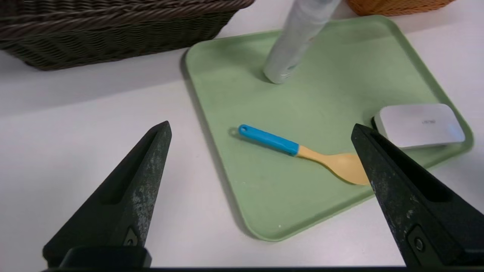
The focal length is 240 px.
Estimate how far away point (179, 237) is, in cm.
24.9
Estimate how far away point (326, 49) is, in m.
0.389
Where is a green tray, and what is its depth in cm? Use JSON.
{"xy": [362, 73], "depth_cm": 38.4}
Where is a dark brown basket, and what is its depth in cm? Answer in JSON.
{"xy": [61, 33], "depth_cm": 20.8}
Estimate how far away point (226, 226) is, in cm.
26.1
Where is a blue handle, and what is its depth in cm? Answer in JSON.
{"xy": [286, 146], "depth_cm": 29.2}
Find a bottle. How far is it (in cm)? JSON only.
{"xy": [311, 11], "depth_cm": 23.0}
